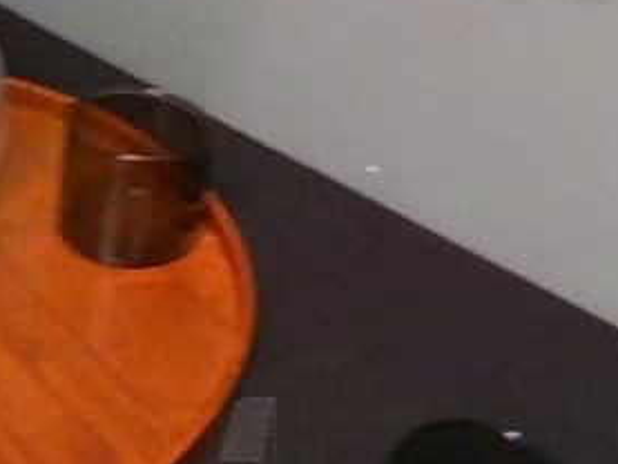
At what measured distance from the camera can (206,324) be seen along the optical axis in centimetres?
39.3

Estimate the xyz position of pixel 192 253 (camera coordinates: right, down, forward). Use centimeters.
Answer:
(-5.4, 0.9, 43.4)

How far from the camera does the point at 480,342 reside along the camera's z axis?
0.43m

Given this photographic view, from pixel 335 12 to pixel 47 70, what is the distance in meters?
0.20

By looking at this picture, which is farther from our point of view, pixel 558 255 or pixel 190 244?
pixel 558 255

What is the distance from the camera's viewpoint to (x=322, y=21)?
0.51m

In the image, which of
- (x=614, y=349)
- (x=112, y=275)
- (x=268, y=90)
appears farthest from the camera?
(x=268, y=90)

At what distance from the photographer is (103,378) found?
1.171ft

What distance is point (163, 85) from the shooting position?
0.59 m

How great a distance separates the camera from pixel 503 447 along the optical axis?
298mm

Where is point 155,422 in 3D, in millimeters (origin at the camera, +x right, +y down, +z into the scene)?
(-56, 70, 342)

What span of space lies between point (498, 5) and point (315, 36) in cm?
11.7

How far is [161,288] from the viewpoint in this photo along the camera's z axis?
408 mm

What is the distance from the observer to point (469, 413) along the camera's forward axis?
0.39 m

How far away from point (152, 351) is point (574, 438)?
18.6 cm

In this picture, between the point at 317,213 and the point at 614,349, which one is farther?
the point at 317,213

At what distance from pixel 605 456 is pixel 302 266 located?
6.75 inches

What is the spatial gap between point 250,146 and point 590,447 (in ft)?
0.89

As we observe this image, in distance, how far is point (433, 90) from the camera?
48.6cm

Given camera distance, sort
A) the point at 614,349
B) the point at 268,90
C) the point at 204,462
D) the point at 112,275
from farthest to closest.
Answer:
1. the point at 268,90
2. the point at 614,349
3. the point at 112,275
4. the point at 204,462

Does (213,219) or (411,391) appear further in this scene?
(213,219)

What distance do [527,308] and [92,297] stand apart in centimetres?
21.9

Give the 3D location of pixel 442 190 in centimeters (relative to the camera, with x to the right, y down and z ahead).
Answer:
(7.8, -2.4, 50.6)
